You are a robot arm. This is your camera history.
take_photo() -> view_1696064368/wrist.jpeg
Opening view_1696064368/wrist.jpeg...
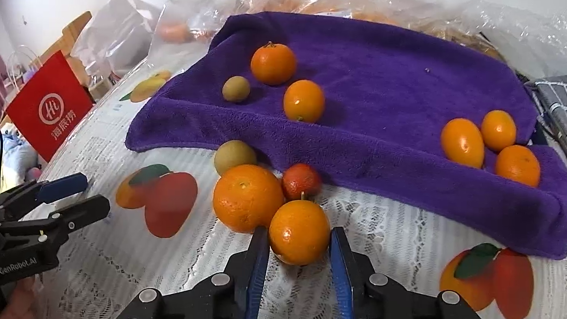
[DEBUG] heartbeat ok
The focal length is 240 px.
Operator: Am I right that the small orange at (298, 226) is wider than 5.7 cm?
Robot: No
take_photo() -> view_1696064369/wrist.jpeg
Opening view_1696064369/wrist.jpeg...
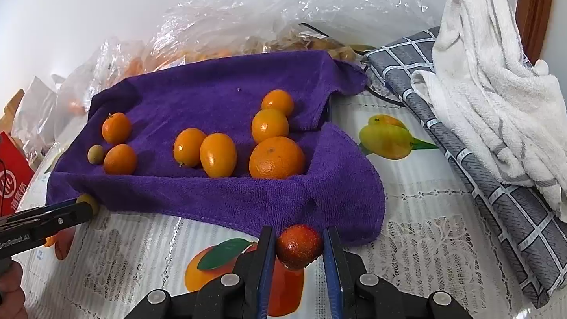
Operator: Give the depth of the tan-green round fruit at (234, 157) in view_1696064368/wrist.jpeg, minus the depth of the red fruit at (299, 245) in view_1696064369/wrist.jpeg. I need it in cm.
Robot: 4.0 cm
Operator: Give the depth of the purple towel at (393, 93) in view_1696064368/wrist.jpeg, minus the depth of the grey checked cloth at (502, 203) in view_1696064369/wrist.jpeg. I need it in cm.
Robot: 7.7 cm
